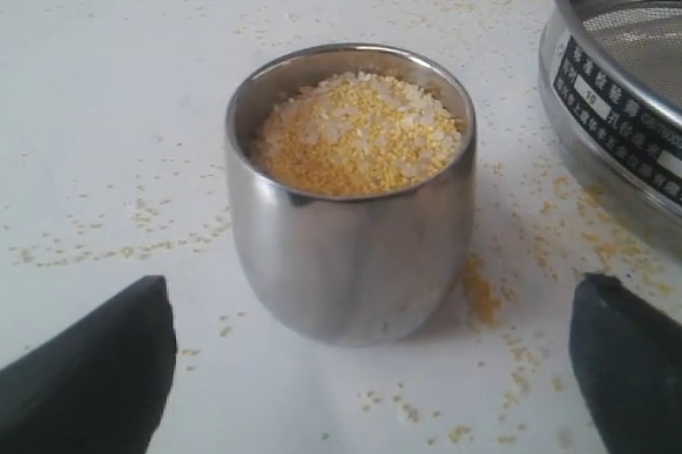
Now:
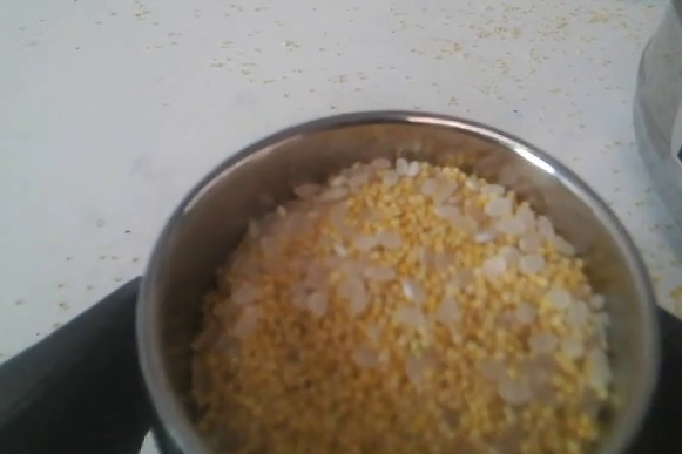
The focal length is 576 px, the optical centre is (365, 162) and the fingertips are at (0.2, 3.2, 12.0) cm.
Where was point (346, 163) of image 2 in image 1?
[329, 75]
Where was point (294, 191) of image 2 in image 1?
[299, 90]
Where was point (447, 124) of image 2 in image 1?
[387, 50]
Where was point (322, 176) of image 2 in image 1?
[314, 82]
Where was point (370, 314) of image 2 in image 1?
[340, 143]
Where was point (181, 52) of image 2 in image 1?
[208, 22]
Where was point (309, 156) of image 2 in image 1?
[307, 70]
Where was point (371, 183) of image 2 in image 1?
[343, 84]
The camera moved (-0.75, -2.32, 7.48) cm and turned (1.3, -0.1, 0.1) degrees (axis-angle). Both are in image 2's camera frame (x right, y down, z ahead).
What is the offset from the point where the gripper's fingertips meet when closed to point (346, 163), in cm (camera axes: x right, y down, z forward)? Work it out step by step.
Same point in image 1: (329, 75)
Lens distortion: small
With the camera's turn undone = (329, 75) rotated by (-1.3, 0.1, -0.1) degrees = (330, 88)
Disparity in y = 88 - 163 = -75 px
Pixels from centre = 88 - 162 = -74 px
Depth = (focal length · move down - pixels from centre · move ahead) / disparity = (576 · (-2.32) - (-74) · 7.48) / (-75) = (-1336.32 - (-553.52)) / (-75) = -782.8 / (-75) = 10.4 cm
Right of the camera = (x - centre x) · depth / focal length = (346 - 365) · 10.4 / 576 = -0.3 cm
Down from the camera = (y - centre y) · depth / focal length = (163 - 162) · 10.4 / 576 = 0.0 cm
Offset = (right, down, depth) - fingertips = (-0.3, 0.0, 10.4) - (0.2, 3.2, 12.0) = (-0.5, -3.2, -1.6) cm
Between the fingers? no
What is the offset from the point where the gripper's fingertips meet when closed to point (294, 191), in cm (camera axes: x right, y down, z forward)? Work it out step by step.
Same point in image 1: (299, 90)
Lens distortion: small
With the camera's turn undone = (299, 90) rotated by (-1.3, 0.1, -0.1) degrees = (300, 103)
Disparity in y = 103 - 191 = -88 px
Pixels from centre = 103 - 162 = -59 px
Depth = (focal length · move down - pixels from centre · move ahead) / disparity = (576 · (-2.32) - (-59) · 7.48) / (-88) = (-1336.32 - (-441.32)) / (-88) = -895 / (-88) = 10.2 cm
Right of the camera = (x - centre x) · depth / focal length = (294 - 365) · 10.2 / 576 = -1.3 cm
Down from the camera = (y - centre y) · depth / focal length = (191 - 162) · 10.2 / 576 = 0.5 cm
Offset = (right, down, depth) - fingertips = (-1.3, 0.5, 10.2) - (0.2, 3.2, 12.0) = (-1.5, -2.7, -1.8) cm
Between the fingers? no
